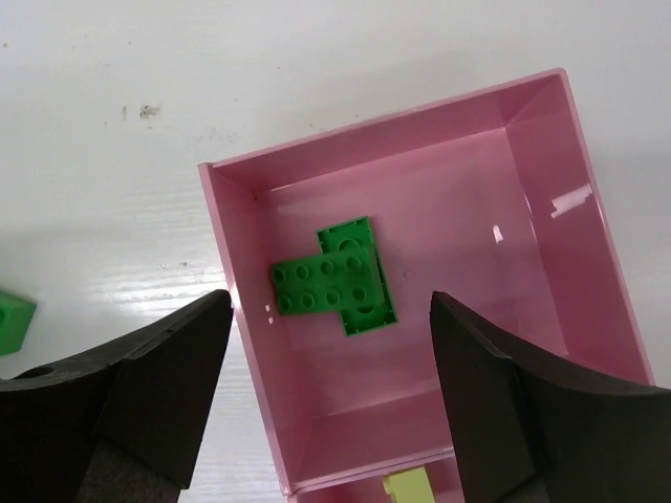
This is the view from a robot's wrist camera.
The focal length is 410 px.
Operator: In terms of depth, which comes first from the camera: the point at (631, 143) or the point at (201, 430)?
Robot: the point at (201, 430)
Operator: Compute the depth of the point at (261, 79) in camera coordinates.
Robot: ~25.3 cm
Operator: camera to the point at (147, 432) distance pls
Robot: ~8.8 cm
Operator: distance camera the point at (171, 431)
Robot: ~10.1 cm
Operator: i need the depth for the point at (442, 237)
Robot: ~24.7 cm
